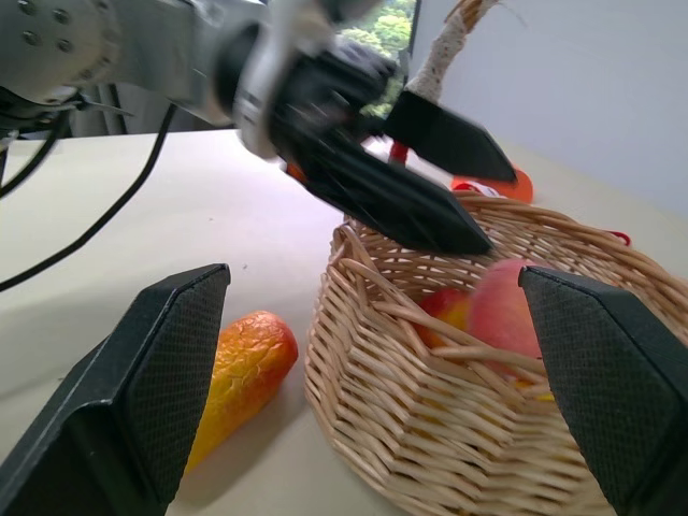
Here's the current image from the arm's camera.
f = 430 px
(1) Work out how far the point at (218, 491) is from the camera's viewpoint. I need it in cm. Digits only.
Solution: 20.2
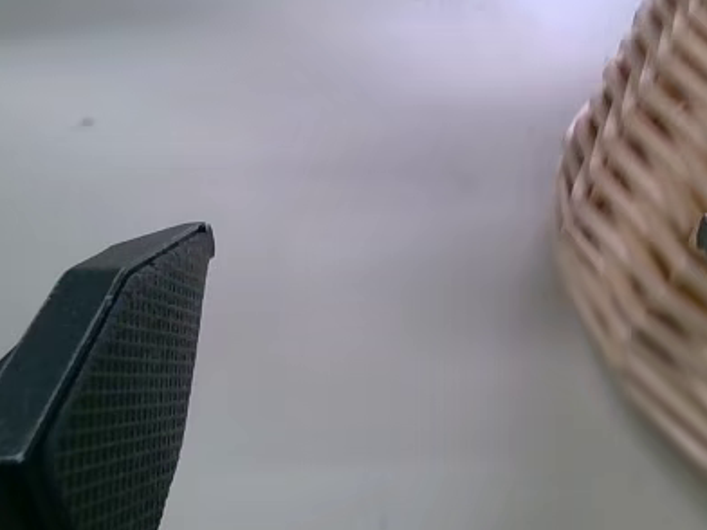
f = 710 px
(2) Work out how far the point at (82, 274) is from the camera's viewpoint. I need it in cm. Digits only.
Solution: 7.5
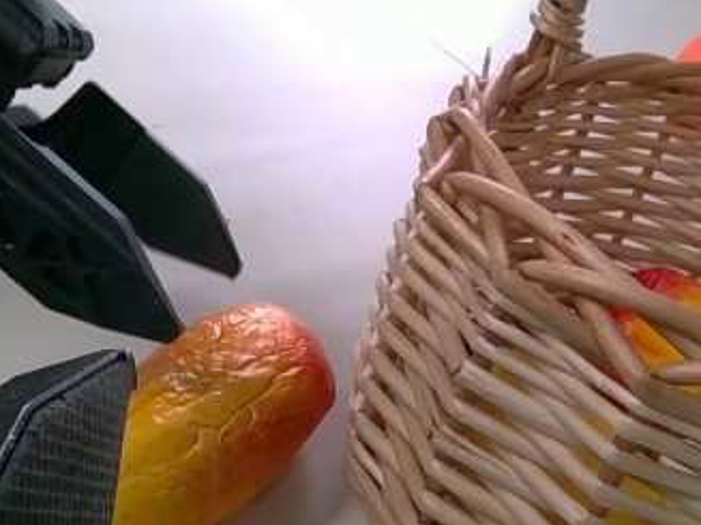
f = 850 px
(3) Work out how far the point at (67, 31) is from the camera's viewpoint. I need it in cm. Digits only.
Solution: 23.1
